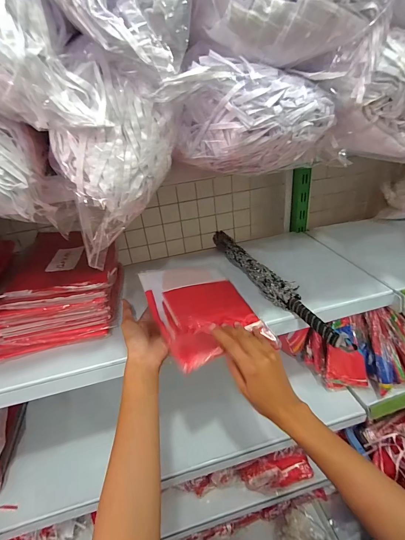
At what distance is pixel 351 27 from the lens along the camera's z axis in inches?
8.06

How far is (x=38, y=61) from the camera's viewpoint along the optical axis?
6.89 inches

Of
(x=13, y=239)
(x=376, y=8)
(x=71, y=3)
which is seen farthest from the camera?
(x=13, y=239)

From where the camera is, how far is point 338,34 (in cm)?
20.9

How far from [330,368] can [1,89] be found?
81.5 cm

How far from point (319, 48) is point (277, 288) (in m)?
0.37

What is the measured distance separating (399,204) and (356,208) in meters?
0.11

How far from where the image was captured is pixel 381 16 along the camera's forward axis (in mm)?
208

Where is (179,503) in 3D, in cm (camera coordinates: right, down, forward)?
(-7.3, 72.8, 87.9)

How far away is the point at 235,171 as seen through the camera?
0.979ft

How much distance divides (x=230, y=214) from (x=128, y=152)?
22.95 inches

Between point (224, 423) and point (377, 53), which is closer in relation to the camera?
point (377, 53)

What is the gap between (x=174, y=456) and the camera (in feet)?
2.15

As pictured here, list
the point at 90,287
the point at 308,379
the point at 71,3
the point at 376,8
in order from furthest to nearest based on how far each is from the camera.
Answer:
the point at 308,379 > the point at 90,287 > the point at 376,8 > the point at 71,3

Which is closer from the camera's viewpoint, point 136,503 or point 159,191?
point 136,503

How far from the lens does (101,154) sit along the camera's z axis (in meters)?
0.22

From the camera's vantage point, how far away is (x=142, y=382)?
0.40 metres

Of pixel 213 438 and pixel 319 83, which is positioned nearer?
pixel 319 83

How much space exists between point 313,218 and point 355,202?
0.13 m

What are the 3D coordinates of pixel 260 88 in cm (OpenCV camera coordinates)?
(4.4, -13.9, 21.6)

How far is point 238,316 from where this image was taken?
498 mm

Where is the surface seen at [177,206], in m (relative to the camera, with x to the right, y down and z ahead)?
(-0.065, -0.167, 0.743)

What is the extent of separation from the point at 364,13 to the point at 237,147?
0.12 m
